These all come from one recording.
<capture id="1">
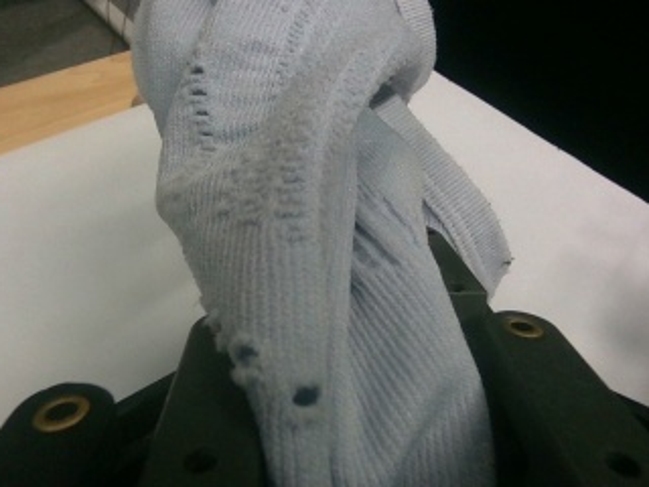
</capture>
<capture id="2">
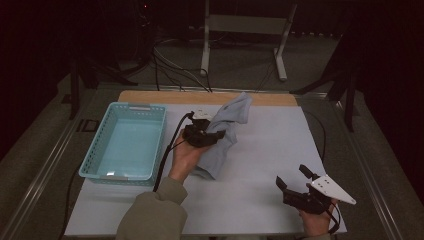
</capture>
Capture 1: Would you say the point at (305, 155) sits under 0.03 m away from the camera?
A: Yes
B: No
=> B
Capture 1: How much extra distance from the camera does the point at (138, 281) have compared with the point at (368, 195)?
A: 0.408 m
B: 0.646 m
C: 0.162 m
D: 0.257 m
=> C
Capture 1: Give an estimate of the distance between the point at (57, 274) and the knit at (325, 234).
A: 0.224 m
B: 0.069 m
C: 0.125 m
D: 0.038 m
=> A
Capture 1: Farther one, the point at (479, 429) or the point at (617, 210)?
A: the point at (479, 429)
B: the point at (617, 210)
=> B
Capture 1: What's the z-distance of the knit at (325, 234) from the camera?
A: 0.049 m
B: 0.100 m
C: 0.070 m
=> C
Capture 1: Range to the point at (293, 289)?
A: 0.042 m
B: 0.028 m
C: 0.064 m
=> C
